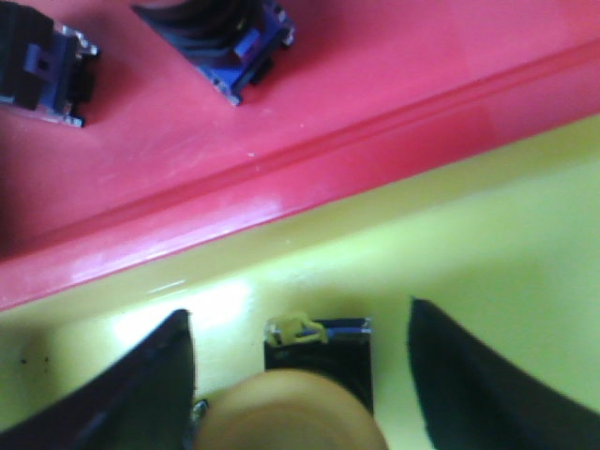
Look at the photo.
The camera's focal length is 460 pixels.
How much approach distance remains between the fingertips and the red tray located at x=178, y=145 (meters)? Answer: 0.063
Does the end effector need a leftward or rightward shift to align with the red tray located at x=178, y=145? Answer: left
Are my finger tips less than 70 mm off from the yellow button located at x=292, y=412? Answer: Yes
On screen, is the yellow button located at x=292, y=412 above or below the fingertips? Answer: Below
